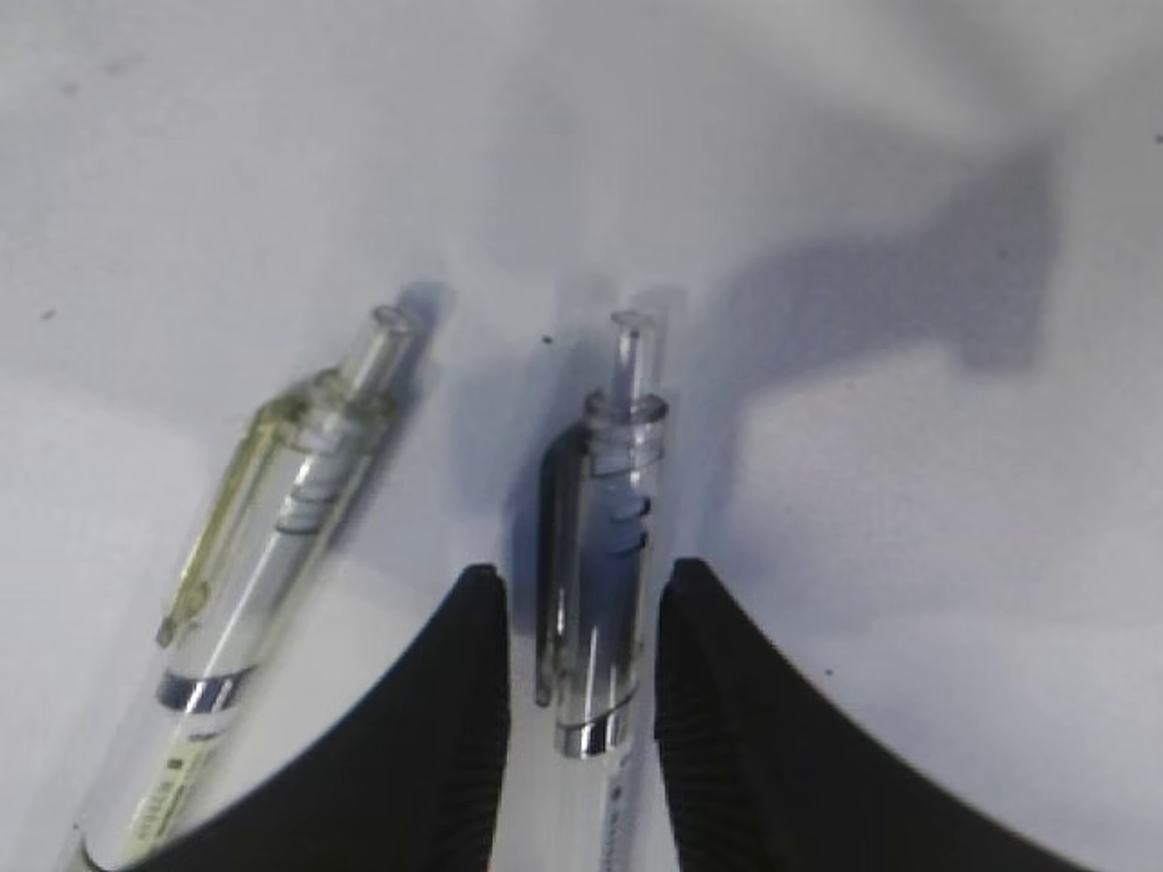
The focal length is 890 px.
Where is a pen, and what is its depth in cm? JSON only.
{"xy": [297, 471], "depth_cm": 11.2}
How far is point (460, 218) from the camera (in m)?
0.109
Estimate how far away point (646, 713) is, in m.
0.135
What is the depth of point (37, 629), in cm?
13.0
